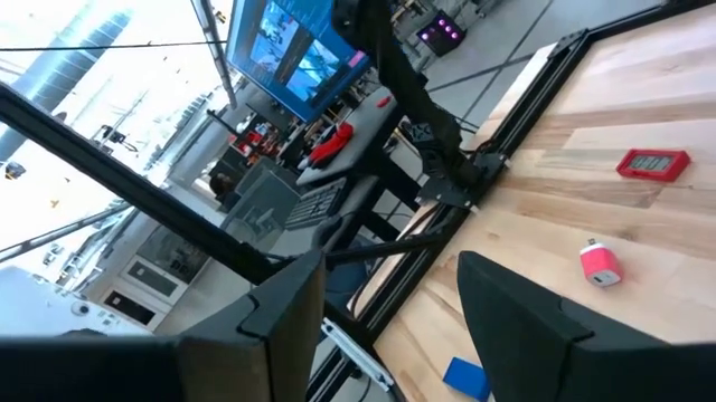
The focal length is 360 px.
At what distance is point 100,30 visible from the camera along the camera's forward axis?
3.290 meters

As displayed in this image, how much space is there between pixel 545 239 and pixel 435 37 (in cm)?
504.0

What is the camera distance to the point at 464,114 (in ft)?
10.953

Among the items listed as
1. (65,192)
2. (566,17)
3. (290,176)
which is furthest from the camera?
(65,192)

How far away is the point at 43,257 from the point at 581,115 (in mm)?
5052

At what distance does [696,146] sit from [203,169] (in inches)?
173.40

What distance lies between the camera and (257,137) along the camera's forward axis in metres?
3.999

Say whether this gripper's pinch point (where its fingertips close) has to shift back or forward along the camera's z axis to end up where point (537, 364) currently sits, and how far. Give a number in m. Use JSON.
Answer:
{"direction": "back", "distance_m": 0.041}

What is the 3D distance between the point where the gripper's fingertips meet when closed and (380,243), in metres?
0.540

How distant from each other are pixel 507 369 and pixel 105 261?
5120mm

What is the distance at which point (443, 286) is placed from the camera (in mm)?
607

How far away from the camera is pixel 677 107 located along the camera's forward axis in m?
0.461

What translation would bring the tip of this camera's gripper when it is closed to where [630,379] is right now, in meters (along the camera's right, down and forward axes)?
(0.026, 0.005, -0.061)

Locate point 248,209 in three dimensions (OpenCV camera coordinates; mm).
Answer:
(-599, 39, 1999)

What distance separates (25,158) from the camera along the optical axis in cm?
347.7

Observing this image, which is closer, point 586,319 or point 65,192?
point 586,319

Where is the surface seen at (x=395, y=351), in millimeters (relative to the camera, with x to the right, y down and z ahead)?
(61, 246, 599)

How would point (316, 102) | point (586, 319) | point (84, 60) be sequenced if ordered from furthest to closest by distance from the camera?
point (84, 60), point (316, 102), point (586, 319)

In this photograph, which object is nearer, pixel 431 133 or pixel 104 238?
pixel 431 133

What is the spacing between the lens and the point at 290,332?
0.229ft

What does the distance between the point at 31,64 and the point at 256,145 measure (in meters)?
2.003

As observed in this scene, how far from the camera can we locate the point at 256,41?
3.953 ft

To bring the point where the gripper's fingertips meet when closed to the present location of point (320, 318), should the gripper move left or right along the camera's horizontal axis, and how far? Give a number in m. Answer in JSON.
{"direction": "left", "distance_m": 0.021}

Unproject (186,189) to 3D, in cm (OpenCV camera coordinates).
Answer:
(-196.6, -15.0, 415.2)

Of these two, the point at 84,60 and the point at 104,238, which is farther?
the point at 104,238

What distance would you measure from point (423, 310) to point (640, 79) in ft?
1.607

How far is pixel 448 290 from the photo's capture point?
59.0cm
